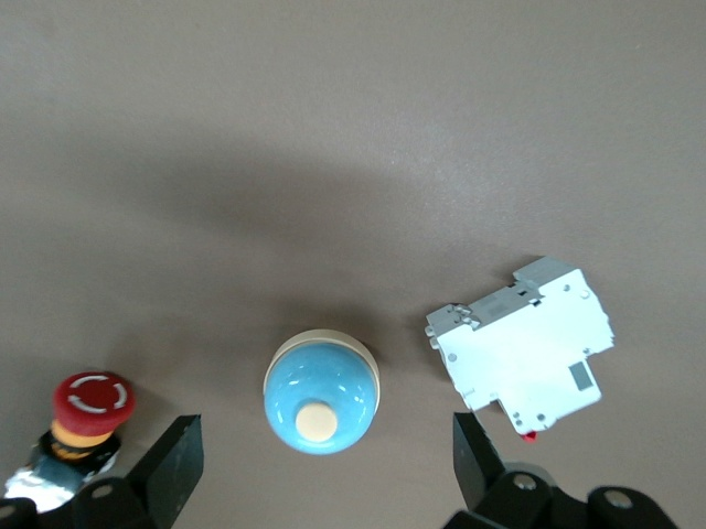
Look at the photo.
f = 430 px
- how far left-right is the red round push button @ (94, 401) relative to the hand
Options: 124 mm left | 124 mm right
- 124 mm left
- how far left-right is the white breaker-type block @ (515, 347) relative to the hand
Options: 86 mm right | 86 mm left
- 86 mm right
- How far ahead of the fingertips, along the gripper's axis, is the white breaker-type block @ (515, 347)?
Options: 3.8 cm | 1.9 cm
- 3.8 cm
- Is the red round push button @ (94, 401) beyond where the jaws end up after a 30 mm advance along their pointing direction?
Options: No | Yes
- Yes
